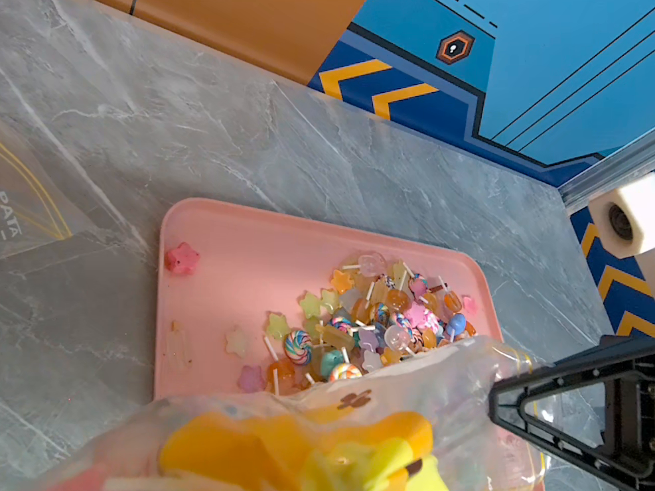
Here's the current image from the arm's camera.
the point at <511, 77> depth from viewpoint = 0.587m
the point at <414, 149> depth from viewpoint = 0.592m
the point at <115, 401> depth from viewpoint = 0.283m
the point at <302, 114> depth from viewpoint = 0.497m
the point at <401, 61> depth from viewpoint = 0.541m
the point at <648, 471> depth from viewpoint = 0.184m
